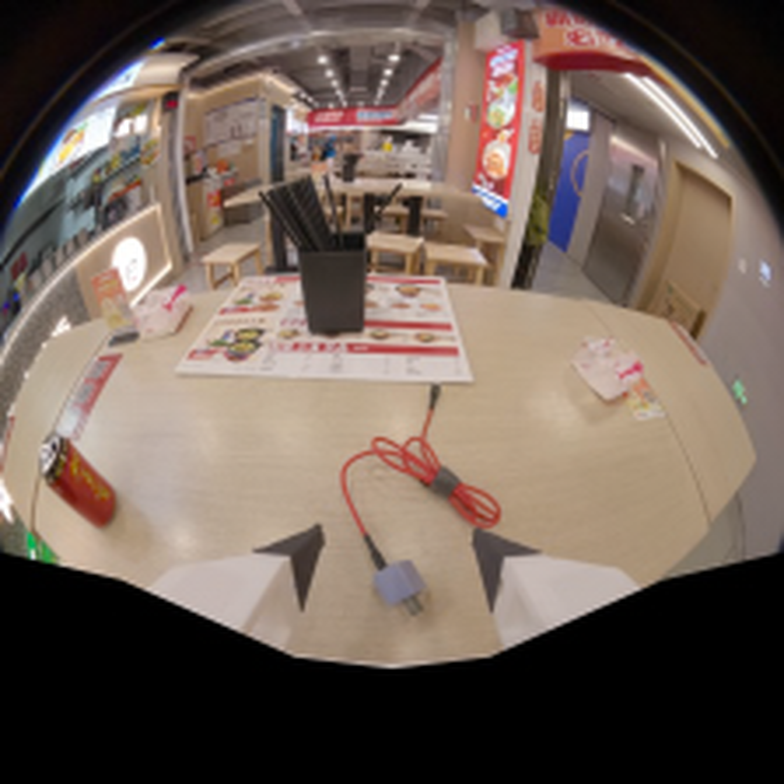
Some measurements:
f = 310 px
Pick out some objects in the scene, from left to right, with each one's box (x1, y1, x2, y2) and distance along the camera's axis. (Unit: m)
- wooden stool: [200, 245, 266, 290], 1.526 m
- red charging cable: [340, 385, 500, 536], 0.285 m
- wooden stool: [368, 231, 424, 273], 1.596 m
- wooden stool: [420, 210, 448, 238], 2.356 m
- wooden stool: [424, 242, 490, 284], 1.521 m
- wooden stool: [466, 224, 508, 284], 1.801 m
- blue door: [550, 133, 592, 252], 3.048 m

